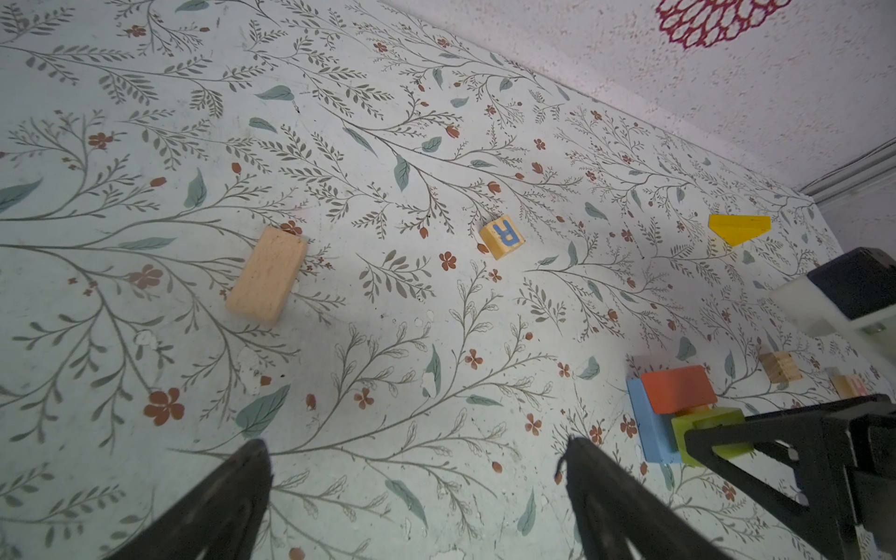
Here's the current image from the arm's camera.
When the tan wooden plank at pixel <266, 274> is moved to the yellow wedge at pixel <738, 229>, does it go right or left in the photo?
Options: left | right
right
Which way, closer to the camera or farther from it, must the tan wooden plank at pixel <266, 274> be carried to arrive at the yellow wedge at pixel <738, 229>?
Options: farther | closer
farther
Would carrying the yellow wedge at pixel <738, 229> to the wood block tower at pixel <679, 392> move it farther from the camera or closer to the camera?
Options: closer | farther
closer
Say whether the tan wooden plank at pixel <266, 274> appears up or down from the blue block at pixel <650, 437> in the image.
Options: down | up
up
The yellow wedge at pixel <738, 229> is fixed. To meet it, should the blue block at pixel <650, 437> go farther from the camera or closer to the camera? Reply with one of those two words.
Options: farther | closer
farther
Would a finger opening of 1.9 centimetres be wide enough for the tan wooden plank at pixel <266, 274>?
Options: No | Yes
No
